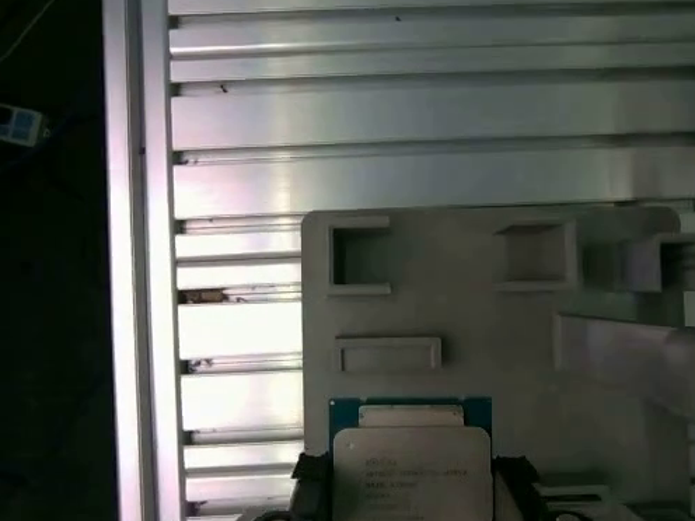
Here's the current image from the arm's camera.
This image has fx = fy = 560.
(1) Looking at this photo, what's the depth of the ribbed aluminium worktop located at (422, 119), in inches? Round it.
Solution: 13 inches.
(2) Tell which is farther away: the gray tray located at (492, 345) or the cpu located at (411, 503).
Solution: The gray tray.
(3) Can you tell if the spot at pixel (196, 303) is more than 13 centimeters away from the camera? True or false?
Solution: True.
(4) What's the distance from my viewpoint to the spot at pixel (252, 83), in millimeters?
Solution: 326 millimeters.
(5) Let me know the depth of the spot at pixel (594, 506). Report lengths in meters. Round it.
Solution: 0.27 meters.
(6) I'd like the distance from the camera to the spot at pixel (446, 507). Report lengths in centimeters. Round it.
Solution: 14 centimeters.
